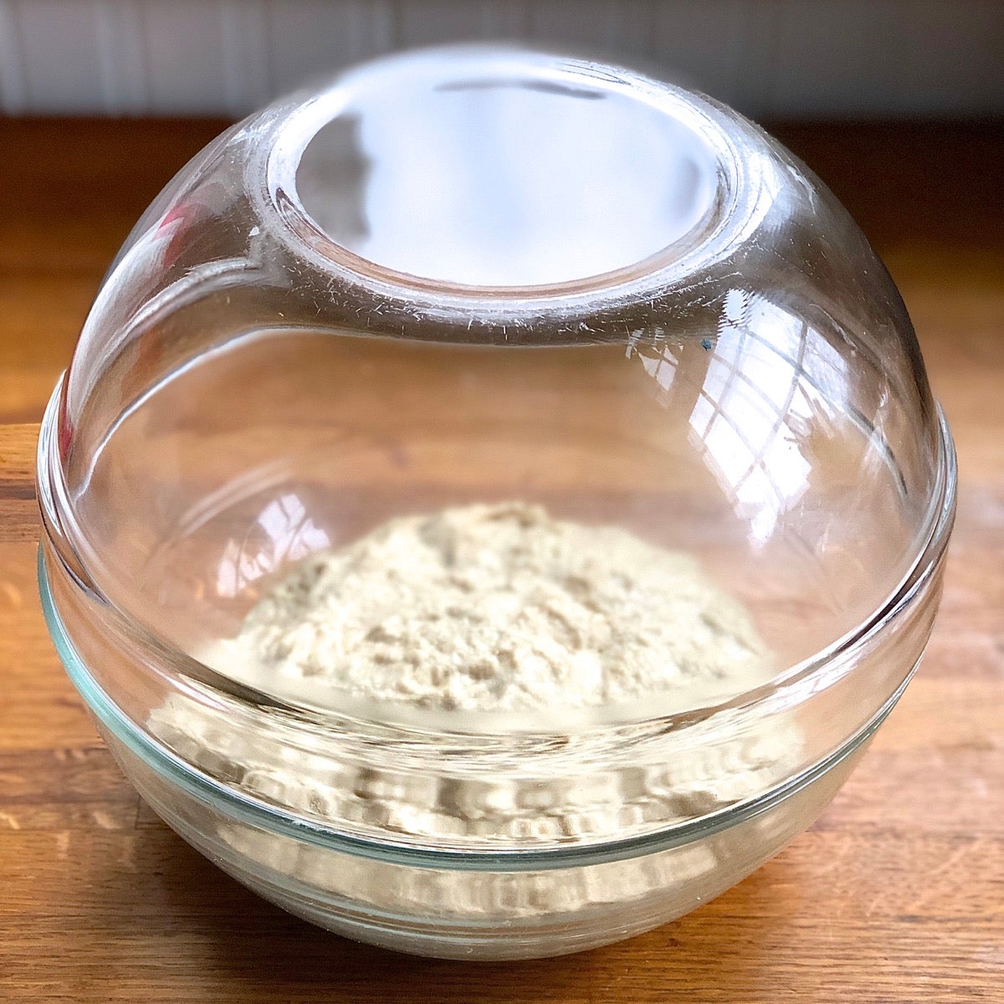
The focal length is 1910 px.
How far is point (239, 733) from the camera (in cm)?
40.3
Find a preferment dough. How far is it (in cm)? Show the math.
Position in the image: (486, 658)
Endpoints: (155, 713), (792, 728)
Apparent size = √((792 − 155)² + (728 − 713)²) = 637 px
Actual size ≈ 15.5 cm
Depth = focal length × actual size ÷ apparent size = 1910 × 15.5 ÷ 637 = 46.5 cm
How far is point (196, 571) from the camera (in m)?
0.536
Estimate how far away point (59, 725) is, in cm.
51.0
